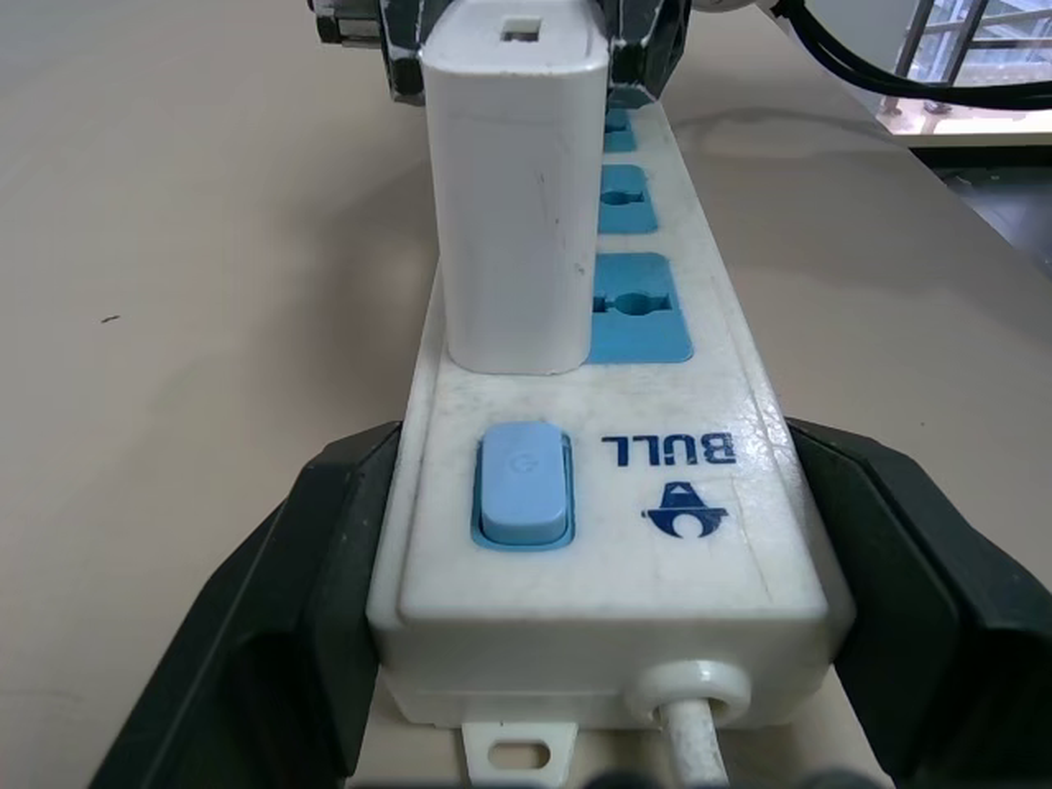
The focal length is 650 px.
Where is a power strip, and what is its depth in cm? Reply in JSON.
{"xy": [692, 584], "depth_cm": 7.4}
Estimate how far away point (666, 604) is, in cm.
7.3
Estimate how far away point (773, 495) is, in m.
0.082
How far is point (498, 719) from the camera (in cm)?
8.9
